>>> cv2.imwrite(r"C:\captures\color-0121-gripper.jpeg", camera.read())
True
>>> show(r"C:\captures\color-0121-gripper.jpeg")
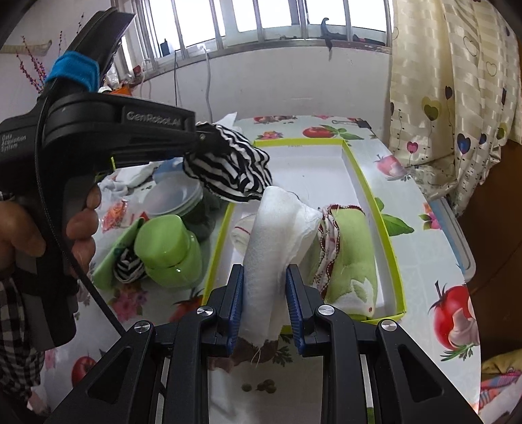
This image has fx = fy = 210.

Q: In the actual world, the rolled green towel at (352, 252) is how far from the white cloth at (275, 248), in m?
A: 0.063 m.
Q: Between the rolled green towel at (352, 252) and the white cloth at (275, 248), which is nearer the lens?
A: The white cloth.
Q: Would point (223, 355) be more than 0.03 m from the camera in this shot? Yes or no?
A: Yes.
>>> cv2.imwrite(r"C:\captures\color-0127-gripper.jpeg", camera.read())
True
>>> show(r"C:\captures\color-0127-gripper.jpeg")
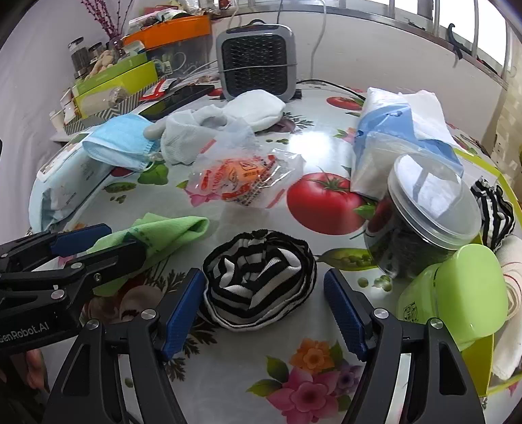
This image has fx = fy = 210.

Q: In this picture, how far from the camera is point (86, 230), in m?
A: 0.125 m.
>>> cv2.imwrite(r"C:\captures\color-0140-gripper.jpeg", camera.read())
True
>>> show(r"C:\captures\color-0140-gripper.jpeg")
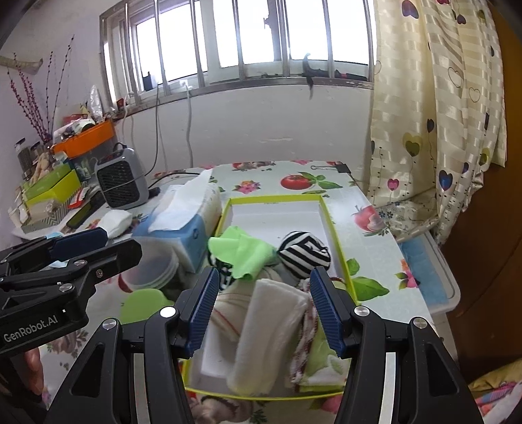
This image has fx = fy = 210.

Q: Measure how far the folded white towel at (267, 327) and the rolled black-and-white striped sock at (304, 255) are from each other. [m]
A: 0.090 m.
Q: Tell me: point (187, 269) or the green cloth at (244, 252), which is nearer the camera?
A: The green cloth at (244, 252).
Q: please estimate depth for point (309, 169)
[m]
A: 0.481 m.
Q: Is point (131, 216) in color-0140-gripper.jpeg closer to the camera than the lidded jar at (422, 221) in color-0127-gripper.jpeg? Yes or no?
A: No.
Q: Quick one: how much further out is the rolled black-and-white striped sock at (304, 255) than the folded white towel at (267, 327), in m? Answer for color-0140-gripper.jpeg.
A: 0.067 m.
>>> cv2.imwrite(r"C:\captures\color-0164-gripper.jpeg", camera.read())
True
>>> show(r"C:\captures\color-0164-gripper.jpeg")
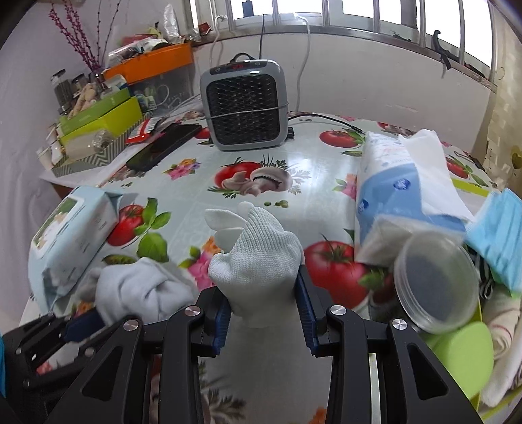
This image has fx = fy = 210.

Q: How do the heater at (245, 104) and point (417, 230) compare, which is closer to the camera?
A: Point (417, 230).
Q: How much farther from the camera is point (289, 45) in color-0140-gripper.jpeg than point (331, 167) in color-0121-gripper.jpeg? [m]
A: 0.212 m.
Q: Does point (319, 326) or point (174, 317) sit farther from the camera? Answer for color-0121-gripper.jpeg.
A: Point (174, 317).
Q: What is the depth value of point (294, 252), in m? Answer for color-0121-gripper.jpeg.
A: 0.120 m.
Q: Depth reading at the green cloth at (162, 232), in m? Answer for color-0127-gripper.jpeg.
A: 0.116 m.
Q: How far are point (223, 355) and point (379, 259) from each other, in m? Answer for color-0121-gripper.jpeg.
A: 0.165 m.
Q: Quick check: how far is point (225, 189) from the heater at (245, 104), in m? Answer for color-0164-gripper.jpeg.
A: 0.119 m.
